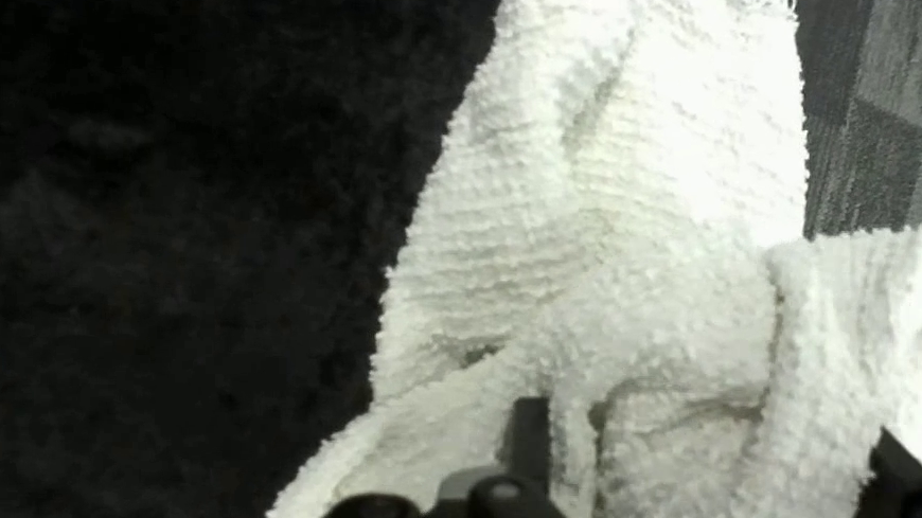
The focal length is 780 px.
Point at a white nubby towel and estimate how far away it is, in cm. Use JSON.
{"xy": [681, 162], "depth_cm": 20.7}
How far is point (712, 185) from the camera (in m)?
0.213
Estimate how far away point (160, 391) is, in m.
0.176
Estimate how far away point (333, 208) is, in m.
0.189
